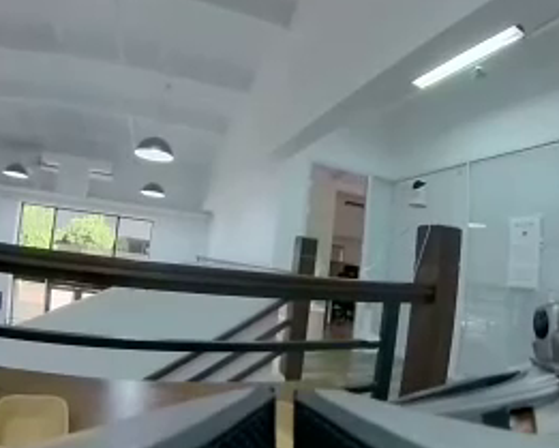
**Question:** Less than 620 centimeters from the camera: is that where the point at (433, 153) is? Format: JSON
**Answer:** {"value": true}

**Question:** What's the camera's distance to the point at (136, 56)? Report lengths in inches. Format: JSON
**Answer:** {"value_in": 146.7}

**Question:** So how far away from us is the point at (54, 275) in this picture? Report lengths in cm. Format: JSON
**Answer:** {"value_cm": 75.0}

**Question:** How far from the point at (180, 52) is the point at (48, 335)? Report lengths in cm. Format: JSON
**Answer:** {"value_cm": 392.9}

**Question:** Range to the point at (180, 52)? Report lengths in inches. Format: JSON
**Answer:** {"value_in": 147.4}

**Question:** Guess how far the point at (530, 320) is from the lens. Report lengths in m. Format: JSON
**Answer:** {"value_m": 2.302}

